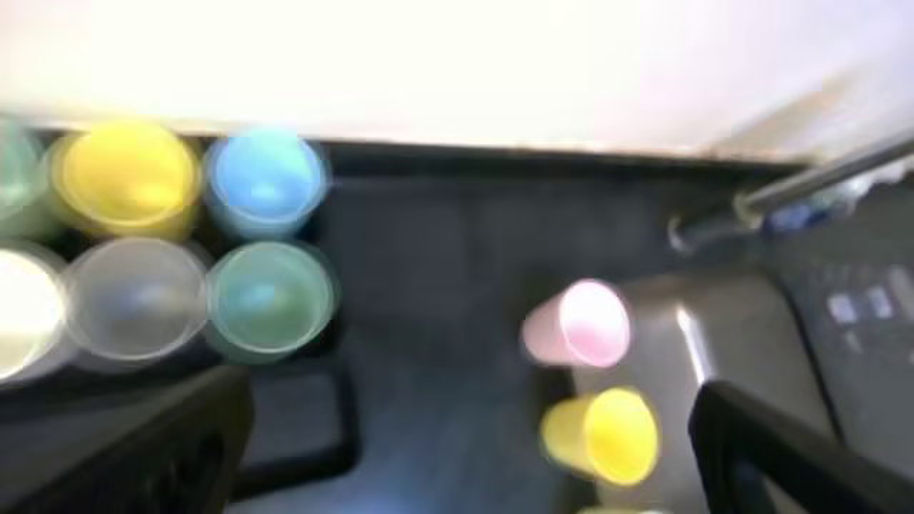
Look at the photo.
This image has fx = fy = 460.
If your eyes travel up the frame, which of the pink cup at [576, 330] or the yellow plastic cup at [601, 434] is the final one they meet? the pink cup
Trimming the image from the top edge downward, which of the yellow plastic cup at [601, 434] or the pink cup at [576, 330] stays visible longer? the yellow plastic cup
